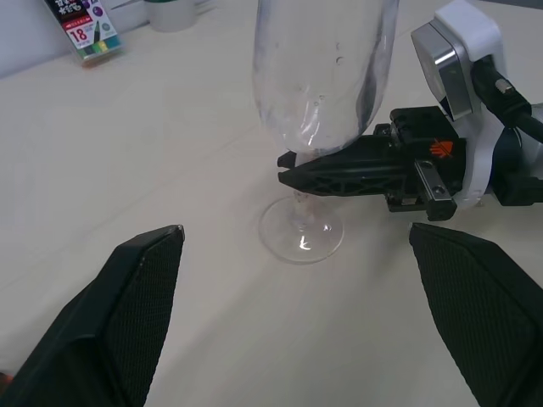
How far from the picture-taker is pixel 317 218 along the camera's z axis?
279 mm

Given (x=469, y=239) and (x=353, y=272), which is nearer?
(x=469, y=239)

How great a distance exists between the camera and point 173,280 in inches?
3.61

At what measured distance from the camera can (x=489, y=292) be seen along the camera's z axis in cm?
6.6

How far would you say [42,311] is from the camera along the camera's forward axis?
0.786 ft

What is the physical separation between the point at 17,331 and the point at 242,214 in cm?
18.3

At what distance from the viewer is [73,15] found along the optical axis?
0.49 m

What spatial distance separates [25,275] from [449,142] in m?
0.32

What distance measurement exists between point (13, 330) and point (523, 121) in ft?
1.07

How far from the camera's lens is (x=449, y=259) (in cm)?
8.1

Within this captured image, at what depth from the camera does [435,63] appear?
0.478 ft

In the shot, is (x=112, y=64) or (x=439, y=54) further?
(x=112, y=64)

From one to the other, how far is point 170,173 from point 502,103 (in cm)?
27.8

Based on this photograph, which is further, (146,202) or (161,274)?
(146,202)

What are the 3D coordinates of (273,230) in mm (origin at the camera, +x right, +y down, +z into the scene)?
(0, 22, 275)

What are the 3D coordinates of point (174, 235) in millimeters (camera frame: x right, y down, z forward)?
(-28, 9, 94)

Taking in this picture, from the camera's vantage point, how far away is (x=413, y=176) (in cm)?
18.6

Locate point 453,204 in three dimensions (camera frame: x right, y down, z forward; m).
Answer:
(0.089, 0.001, 0.164)

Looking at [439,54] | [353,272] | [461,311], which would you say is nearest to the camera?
[461,311]

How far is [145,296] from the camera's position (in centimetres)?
7.2

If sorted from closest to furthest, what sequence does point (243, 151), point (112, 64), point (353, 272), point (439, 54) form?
point (439, 54) → point (353, 272) → point (243, 151) → point (112, 64)

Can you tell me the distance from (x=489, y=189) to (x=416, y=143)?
2.07 inches

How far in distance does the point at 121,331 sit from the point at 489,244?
80 millimetres
